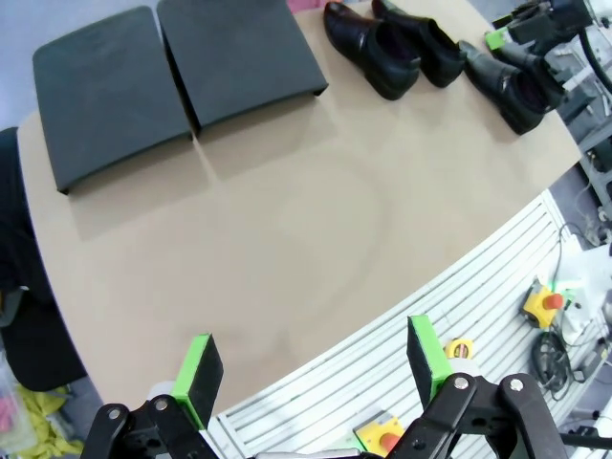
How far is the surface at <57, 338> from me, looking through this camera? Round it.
82 cm
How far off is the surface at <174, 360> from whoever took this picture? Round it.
43 cm
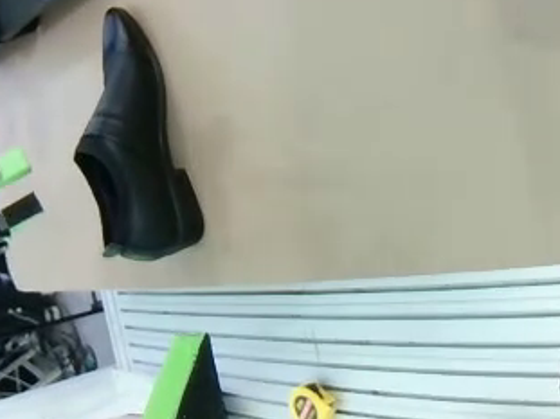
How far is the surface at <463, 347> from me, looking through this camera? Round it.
63 cm
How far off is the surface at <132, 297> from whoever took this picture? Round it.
109 cm
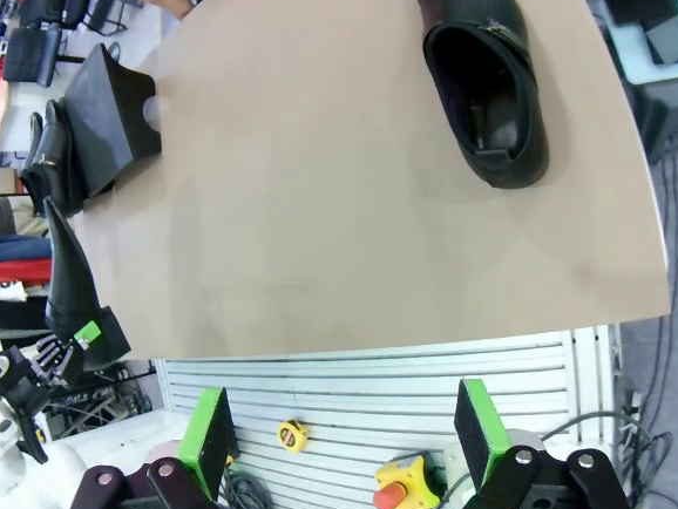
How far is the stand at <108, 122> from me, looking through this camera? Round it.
67 cm
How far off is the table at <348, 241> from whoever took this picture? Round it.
48 cm
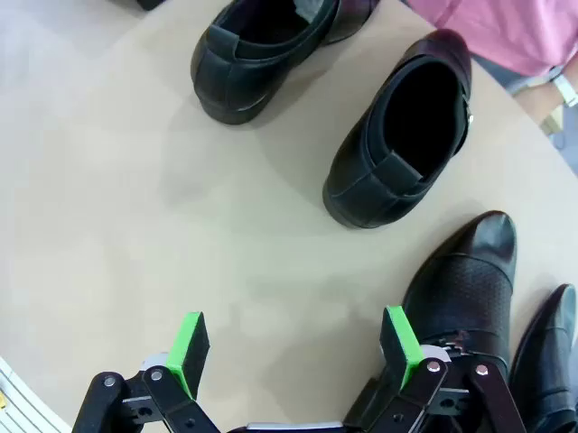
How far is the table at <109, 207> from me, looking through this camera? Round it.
25 cm
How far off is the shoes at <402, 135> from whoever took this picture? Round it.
22 cm
